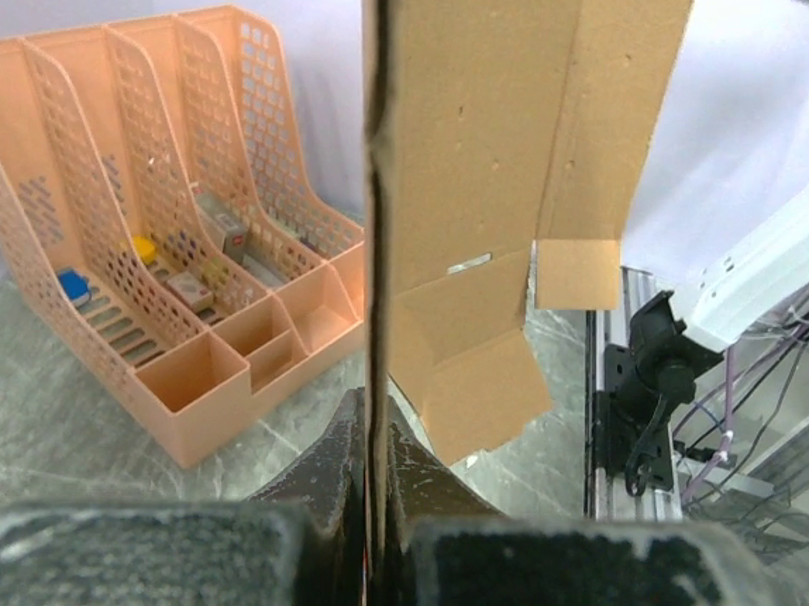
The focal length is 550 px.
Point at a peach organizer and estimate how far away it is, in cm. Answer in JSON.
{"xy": [127, 143], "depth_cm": 63.1}
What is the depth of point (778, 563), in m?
1.009
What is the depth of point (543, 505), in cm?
54.6
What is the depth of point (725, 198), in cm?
73.7
